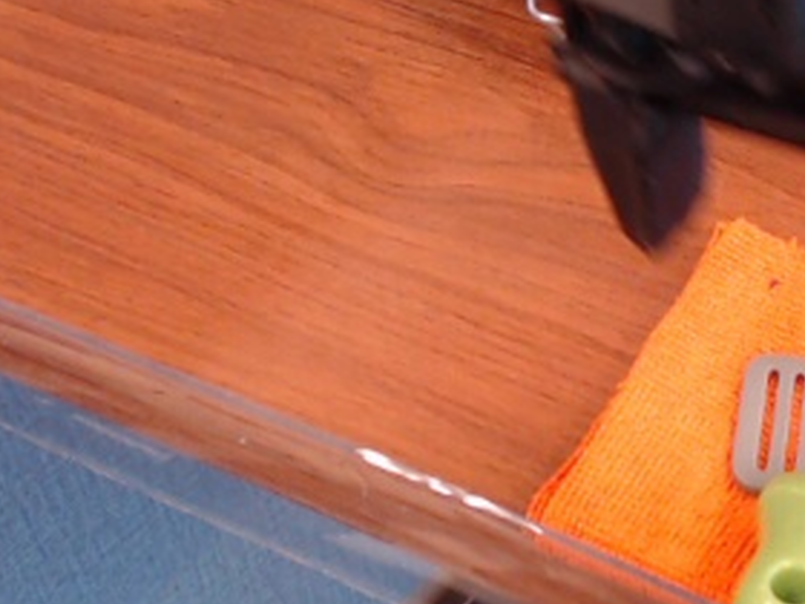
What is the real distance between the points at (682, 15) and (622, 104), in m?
0.030
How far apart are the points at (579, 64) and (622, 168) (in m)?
0.026
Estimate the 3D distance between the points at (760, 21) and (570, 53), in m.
0.059
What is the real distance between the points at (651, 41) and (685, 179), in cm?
3.9
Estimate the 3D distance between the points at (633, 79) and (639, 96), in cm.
0.4
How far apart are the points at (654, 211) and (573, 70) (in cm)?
4.0
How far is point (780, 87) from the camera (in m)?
0.348
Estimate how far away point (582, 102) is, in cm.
35.9
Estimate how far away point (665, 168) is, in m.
0.376
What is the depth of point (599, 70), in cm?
35.3
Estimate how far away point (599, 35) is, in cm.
35.6
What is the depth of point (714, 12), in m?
0.325
